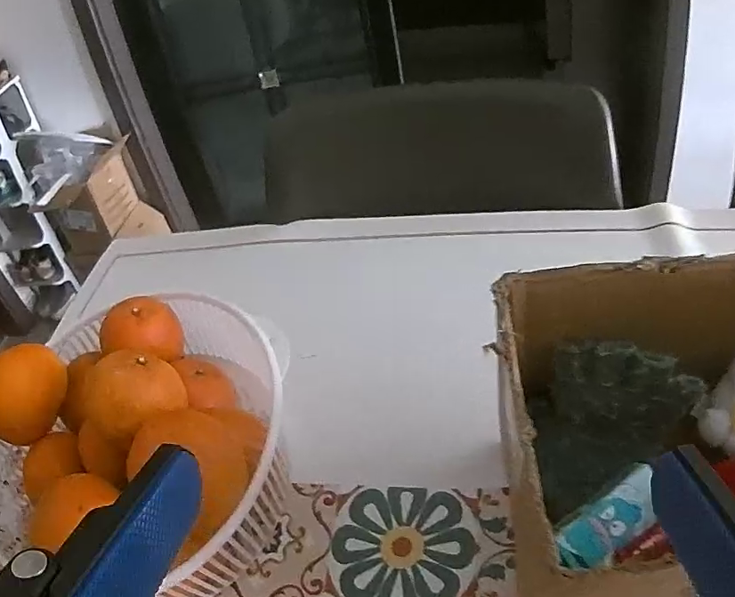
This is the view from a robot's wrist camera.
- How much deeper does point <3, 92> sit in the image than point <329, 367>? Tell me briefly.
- 84.6 cm behind.
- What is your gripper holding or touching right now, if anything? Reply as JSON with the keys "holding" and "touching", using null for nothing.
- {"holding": null, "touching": null}
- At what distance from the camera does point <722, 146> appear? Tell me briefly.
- Point <722, 146> sits about 122.1 cm away.
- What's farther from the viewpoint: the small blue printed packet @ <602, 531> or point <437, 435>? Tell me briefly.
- Point <437, 435>, it's more distant.
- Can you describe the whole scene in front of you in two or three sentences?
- A white basket piled with orange fruit and an open cardboard box holding a dark green item, a light blue printed packet and other things sit on a white table, with a colourful floral pattern between them at the near edge. Behind the table is a dark chair in front of dark glass doors. A shelf and another cardboard box stand in the background on the left.
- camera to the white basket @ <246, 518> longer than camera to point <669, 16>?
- no
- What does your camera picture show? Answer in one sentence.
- It shows a white table with a white plastic basket of orange citrus fruit on the left and an open cardboard box of assorted items on the right, with two blue gripper fingers in the foreground.
